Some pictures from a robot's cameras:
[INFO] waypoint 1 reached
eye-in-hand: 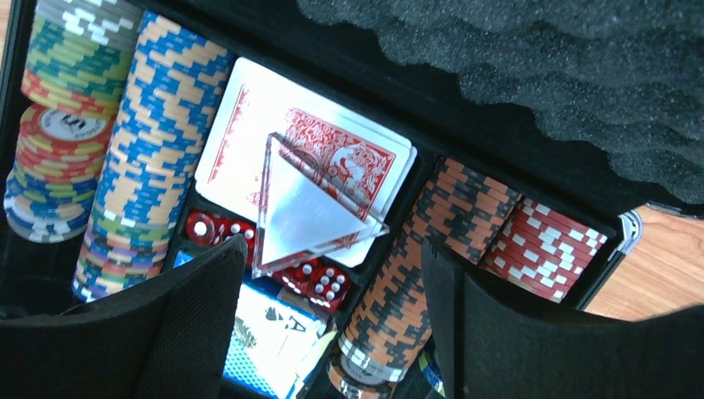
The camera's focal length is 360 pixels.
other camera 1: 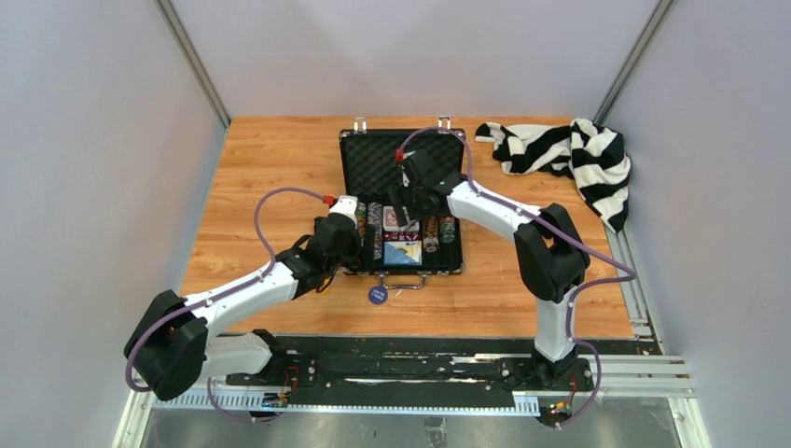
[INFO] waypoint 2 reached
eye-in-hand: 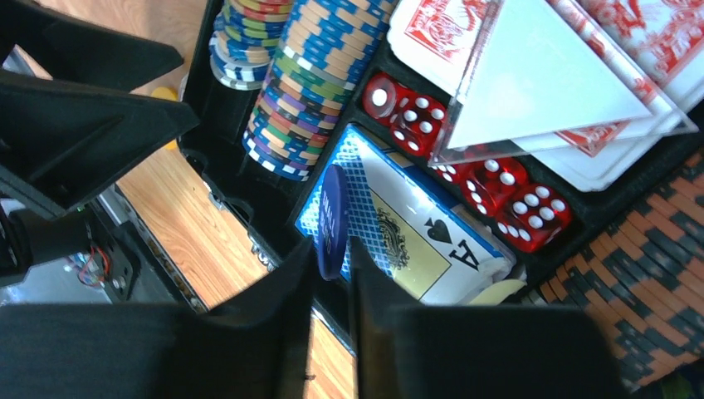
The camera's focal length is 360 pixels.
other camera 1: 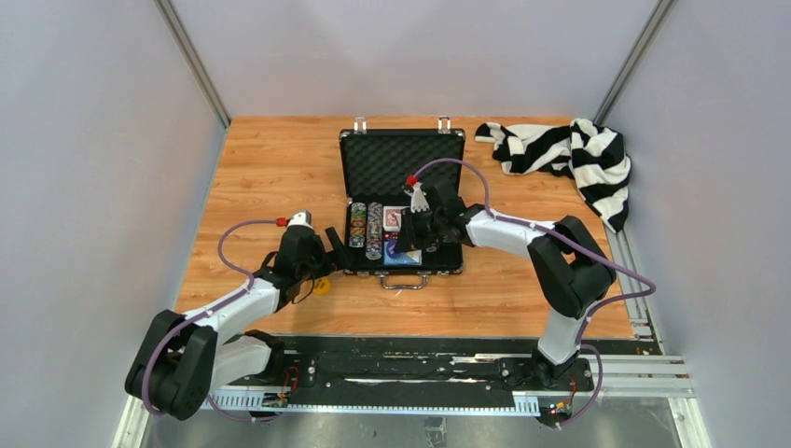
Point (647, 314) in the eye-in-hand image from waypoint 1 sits 207mm from the camera.
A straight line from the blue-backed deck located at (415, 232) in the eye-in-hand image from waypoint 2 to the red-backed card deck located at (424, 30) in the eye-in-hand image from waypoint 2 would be 77mm long.
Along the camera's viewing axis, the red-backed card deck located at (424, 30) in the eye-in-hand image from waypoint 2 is 128mm out.
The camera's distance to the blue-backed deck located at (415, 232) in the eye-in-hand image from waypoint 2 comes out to 147mm.
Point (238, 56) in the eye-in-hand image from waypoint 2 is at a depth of 169mm.
